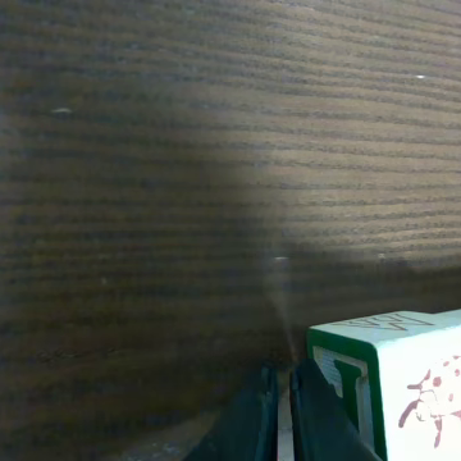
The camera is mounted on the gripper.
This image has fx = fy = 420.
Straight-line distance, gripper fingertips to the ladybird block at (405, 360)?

The fingertips are 3.0 cm from the ladybird block at (405, 360).

